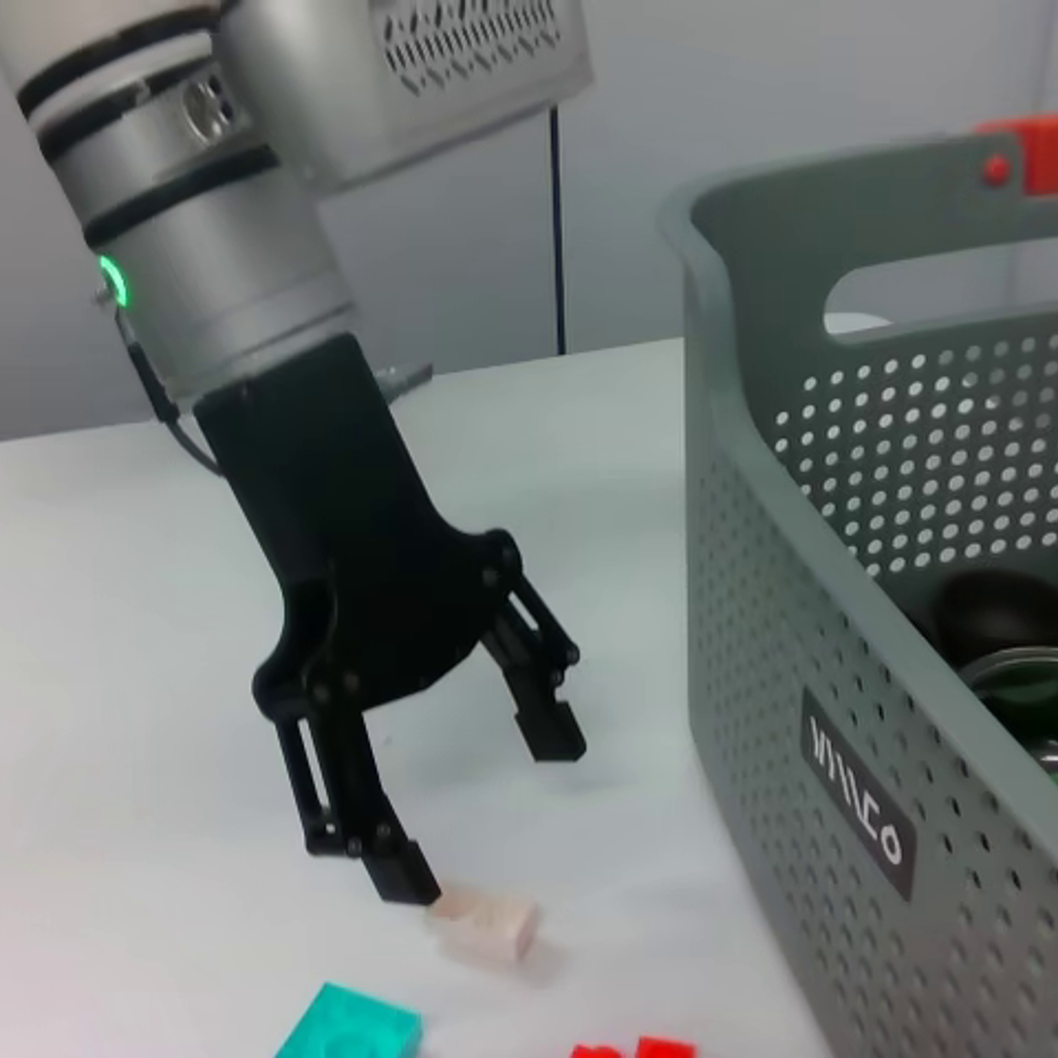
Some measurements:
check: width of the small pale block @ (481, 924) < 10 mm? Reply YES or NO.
NO.

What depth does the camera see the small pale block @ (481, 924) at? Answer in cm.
41.9 cm.

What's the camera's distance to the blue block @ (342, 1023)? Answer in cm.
37.8 cm.

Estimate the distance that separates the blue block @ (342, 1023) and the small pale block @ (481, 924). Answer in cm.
5.8 cm.

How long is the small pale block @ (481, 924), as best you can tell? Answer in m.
0.035 m.

